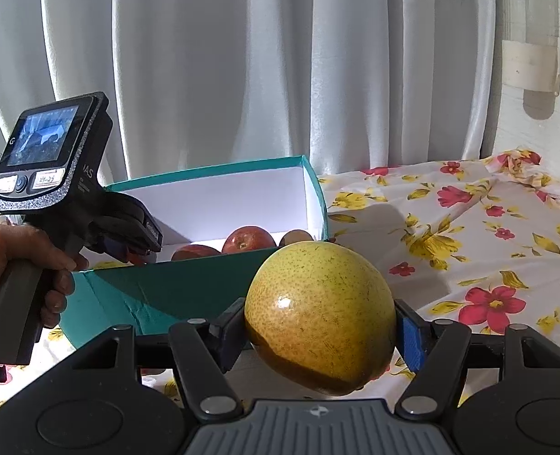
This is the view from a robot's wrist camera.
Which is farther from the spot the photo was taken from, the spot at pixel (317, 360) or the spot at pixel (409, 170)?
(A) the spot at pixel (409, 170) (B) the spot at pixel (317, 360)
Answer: A
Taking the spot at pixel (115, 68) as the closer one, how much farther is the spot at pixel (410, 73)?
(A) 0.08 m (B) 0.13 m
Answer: A
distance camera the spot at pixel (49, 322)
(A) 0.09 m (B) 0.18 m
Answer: B
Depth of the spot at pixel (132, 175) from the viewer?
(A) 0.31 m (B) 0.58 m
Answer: B
